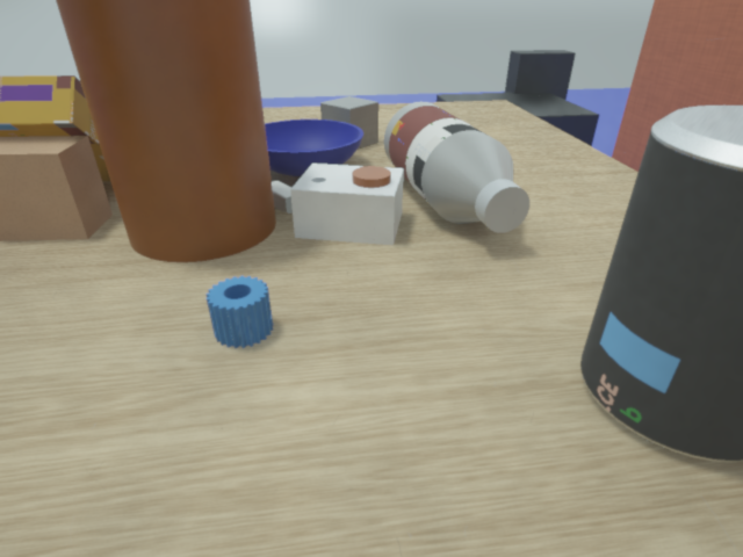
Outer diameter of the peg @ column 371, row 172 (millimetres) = 26
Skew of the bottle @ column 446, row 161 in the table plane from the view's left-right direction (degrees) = 75
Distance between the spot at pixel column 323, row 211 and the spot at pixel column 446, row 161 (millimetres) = 86
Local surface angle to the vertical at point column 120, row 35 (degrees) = 0
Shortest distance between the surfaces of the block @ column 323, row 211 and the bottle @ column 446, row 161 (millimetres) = 9
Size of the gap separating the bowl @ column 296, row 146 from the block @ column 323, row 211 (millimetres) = 40
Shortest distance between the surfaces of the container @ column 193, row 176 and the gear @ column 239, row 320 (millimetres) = 65
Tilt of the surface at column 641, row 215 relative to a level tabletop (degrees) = 90
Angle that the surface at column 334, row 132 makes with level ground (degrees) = 61
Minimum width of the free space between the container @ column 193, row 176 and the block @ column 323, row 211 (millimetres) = 18
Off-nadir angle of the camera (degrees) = 58
